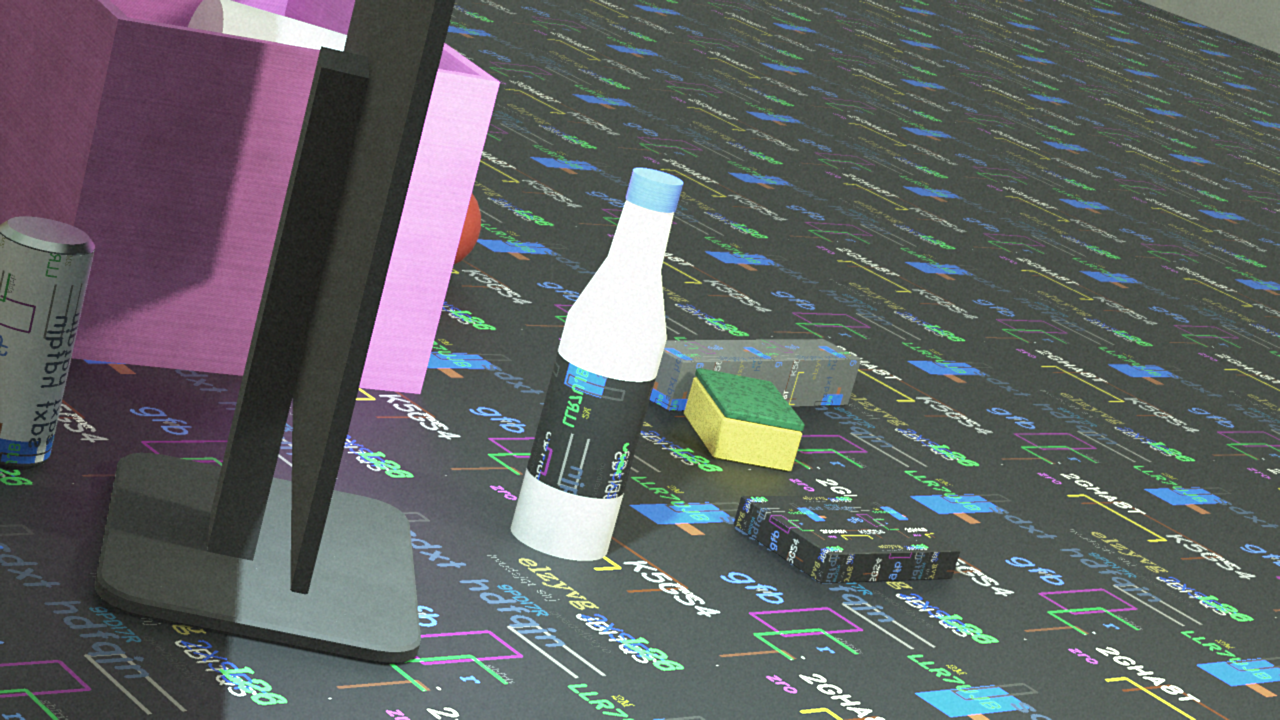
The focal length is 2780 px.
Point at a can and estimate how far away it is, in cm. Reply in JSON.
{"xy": [37, 330], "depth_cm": 152.3}
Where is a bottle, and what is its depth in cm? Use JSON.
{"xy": [601, 385], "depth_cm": 161.8}
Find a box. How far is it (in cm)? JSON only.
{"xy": [846, 538], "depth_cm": 175.6}
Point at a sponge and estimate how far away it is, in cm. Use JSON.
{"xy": [743, 420], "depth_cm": 190.5}
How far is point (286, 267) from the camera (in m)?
1.442
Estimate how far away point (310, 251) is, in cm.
144.1
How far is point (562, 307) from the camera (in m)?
2.183
